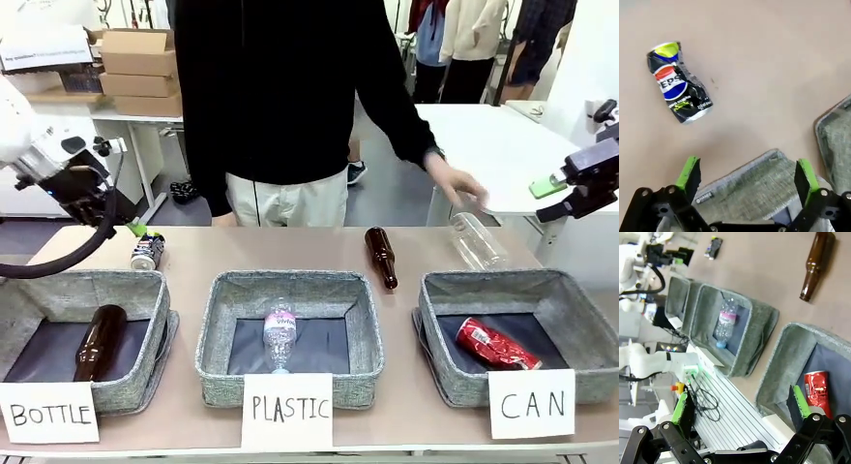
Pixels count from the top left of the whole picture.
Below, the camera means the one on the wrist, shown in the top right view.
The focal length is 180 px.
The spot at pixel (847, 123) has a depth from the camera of 26.8 cm.
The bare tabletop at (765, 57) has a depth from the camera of 29.3 cm.
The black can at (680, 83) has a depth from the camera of 22.0 cm.
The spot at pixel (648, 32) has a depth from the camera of 23.6 cm.
